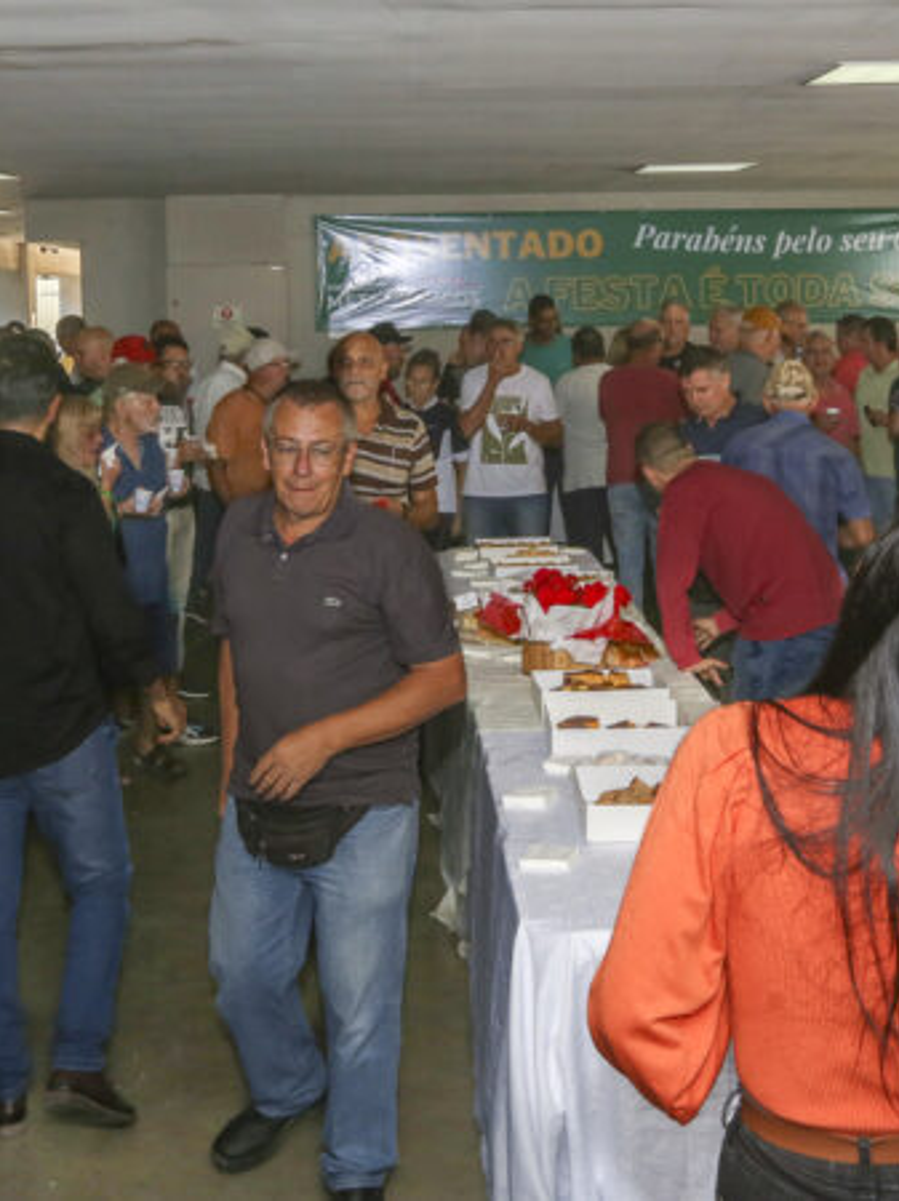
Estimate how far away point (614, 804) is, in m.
3.793
